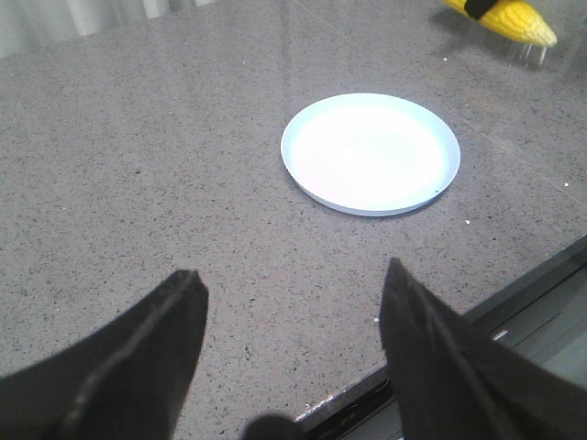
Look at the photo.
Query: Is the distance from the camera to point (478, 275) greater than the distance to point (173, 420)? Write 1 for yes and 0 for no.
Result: 1
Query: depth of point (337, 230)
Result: 413 mm
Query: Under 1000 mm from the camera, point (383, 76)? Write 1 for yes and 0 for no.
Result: 1
